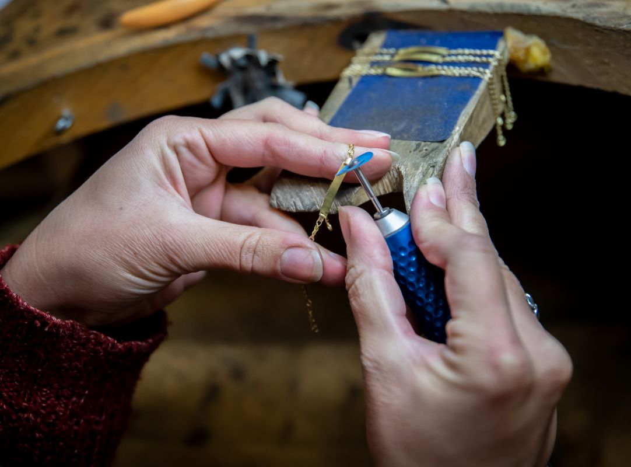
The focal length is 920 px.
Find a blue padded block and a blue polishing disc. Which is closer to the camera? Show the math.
Blue padded block: pixel (414, 94), depth ~ 52.8 cm
Blue polishing disc: pixel (356, 163), depth ~ 45.2 cm
Compare the depths: 45.2 < 52.8
Closer: blue polishing disc
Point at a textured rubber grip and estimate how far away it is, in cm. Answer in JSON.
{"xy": [420, 284], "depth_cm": 43.6}
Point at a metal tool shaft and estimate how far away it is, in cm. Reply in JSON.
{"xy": [369, 190], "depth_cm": 45.4}
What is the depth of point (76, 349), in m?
0.49
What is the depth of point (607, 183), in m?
0.70
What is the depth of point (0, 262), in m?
0.51
